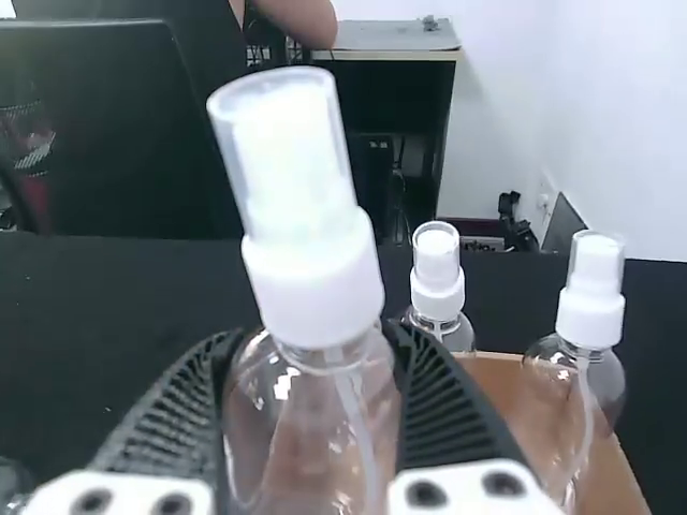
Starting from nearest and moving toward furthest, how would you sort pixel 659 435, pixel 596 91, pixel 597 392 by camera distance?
pixel 597 392 < pixel 659 435 < pixel 596 91

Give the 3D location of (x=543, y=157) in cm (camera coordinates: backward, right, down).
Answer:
(-140.3, 59.2, -26.8)

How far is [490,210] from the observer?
5.539ft

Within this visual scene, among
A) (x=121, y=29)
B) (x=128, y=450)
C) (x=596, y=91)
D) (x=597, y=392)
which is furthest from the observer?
(x=596, y=91)

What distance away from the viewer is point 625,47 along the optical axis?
37.59 inches

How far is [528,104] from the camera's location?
146.3cm

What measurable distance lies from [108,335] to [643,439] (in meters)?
0.355

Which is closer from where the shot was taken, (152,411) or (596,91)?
(152,411)

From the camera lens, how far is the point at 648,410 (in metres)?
0.291

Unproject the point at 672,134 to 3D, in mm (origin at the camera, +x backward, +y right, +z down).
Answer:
(-813, 558, -194)

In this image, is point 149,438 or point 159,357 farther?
point 159,357

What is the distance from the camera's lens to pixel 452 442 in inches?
3.43

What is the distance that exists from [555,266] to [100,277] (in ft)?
1.268

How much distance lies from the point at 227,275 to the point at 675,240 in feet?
2.496

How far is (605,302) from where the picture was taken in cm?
18.6

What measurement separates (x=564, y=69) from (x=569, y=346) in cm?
127.2

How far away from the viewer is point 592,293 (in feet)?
0.610

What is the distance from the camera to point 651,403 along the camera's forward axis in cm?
29.5

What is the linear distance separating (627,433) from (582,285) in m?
0.147

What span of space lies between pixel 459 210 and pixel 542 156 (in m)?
0.382

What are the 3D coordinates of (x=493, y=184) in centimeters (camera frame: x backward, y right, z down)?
(-163.7, 52.3, -22.4)

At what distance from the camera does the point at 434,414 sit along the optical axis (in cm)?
9.3

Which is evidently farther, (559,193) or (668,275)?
(559,193)
